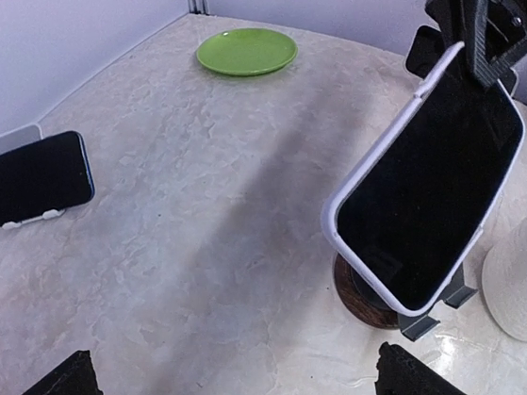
Relative to the gripper, how far over to the left or right is the phone @ 41,176?
(A) 18.3 cm to the right
(B) 18.3 cm to the left
(B)
How much more must the gripper move forward for its fingers to be level with the phone @ 41,176?
(A) 32.4 cm
(B) 20.5 cm
(B)
